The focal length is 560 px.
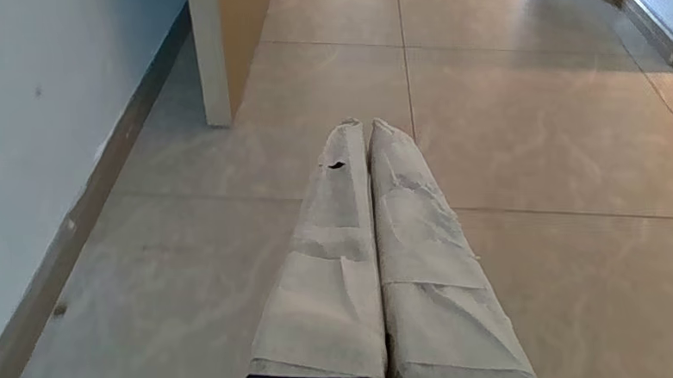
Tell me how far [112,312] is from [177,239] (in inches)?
6.89

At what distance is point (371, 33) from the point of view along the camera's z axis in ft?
5.314

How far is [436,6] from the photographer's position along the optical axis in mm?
1769

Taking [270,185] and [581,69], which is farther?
[581,69]

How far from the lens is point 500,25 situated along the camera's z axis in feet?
5.510

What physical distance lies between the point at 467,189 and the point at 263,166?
0.422 m

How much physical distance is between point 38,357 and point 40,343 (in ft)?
0.078

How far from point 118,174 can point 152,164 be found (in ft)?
0.241

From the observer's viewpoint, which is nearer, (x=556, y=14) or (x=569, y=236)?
(x=569, y=236)

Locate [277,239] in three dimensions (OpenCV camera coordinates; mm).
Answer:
(-108, 92, 1021)

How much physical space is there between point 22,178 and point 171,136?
454mm

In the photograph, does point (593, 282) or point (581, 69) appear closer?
point (593, 282)

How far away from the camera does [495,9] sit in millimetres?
1759

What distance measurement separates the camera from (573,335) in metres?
0.901

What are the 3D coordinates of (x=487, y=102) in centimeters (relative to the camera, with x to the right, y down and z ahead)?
(36.7, -21.1, 137.4)

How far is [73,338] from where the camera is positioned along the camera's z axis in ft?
2.819

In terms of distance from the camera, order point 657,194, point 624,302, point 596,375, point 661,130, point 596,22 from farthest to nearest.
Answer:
point 596,22 → point 661,130 → point 657,194 → point 624,302 → point 596,375

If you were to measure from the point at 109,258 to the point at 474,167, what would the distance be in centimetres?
74.3

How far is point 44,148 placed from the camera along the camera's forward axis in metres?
0.861

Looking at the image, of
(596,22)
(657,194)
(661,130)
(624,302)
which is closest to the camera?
(624,302)

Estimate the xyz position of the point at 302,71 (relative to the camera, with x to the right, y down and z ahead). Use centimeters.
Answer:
(-9.2, -31.0, 145.6)

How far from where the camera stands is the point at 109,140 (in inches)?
43.43

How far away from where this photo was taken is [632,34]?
1.666m
